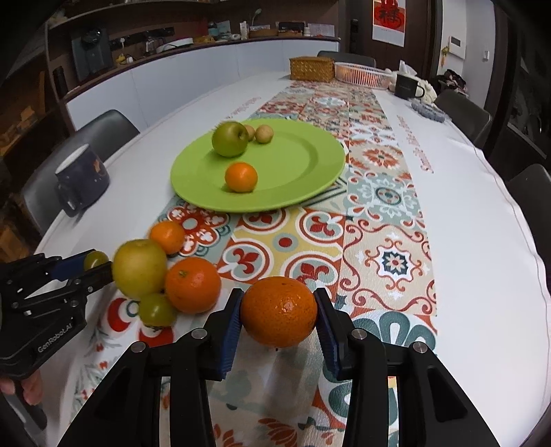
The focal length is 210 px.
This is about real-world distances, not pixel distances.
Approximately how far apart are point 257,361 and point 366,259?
0.119 meters

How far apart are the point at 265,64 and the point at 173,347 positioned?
2.070 m

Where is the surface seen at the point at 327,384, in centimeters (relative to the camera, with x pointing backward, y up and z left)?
(-11.2, -9.7, -3.2)

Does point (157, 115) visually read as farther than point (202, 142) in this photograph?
Yes

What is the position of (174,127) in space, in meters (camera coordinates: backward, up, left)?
(-0.401, 0.254, 0.243)

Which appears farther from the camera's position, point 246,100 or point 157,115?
point 157,115

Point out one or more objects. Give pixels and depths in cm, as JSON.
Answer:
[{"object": "green apple", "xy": [229, 139], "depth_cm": 23.9}, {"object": "green plate", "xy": [303, 172], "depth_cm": 23.8}, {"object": "wicker box", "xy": [311, 69], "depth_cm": 61.0}, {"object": "patterned runner", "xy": [385, 196], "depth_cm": 21.7}, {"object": "white basket", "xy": [361, 74], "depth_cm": 59.1}, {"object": "large orange", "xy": [279, 311], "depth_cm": 9.4}]

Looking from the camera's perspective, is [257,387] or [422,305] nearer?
[257,387]

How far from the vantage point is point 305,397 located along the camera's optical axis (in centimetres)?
10.7

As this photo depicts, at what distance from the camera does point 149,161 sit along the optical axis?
1.006 ft

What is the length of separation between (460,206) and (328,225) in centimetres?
20.5

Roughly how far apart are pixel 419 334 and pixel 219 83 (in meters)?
1.849

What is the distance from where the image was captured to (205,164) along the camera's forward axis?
0.850 feet

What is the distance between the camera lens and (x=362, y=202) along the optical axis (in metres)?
0.214

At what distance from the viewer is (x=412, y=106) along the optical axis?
482mm

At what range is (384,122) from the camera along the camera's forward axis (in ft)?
1.220

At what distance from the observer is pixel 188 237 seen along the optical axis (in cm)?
19.3

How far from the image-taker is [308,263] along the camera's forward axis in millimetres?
170
